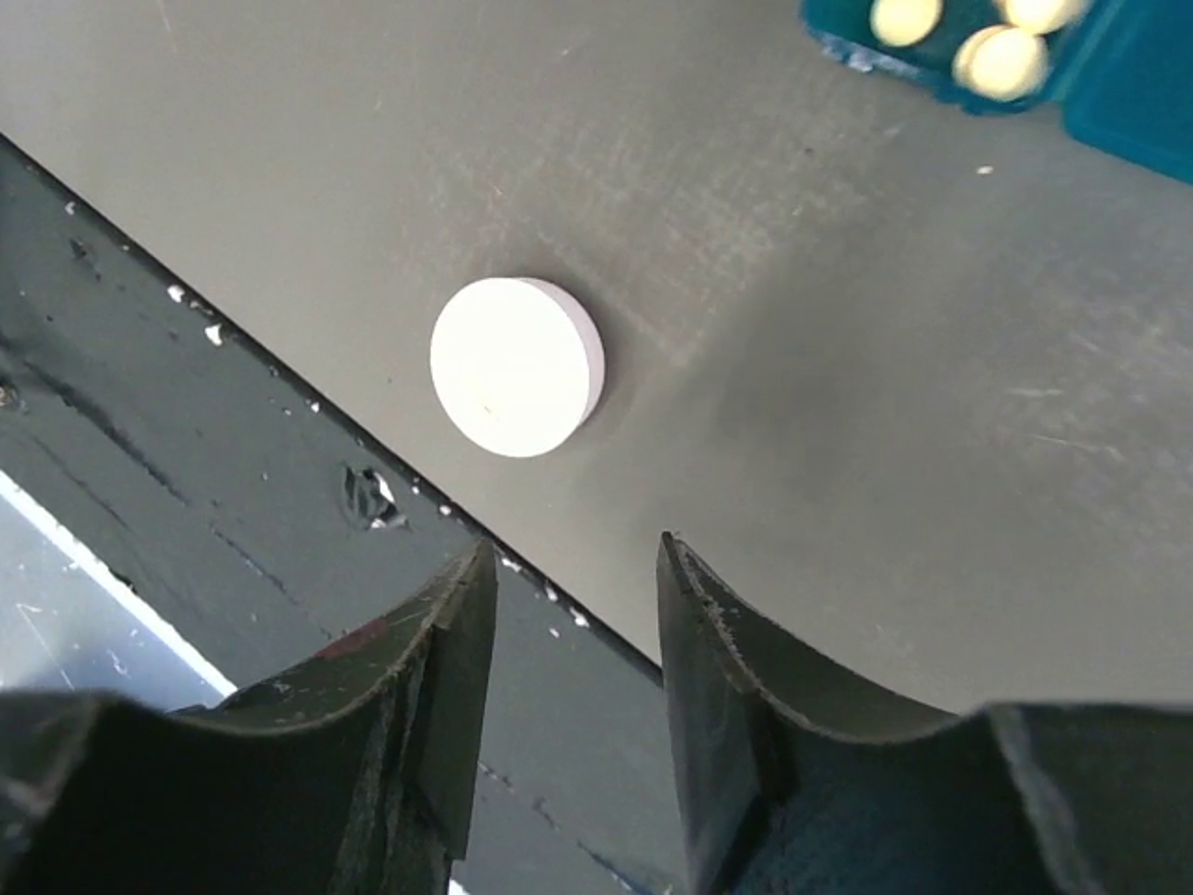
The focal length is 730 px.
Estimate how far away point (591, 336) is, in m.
0.160
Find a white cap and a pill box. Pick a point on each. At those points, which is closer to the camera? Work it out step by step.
White cap: pixel (515, 344), depth ≈ 16.1 cm
Pill box: pixel (1121, 88), depth ≈ 9.9 cm
Comparison: 9.9 < 16.1
Closer to the camera: pill box
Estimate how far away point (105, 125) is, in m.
0.202
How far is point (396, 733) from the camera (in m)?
0.064
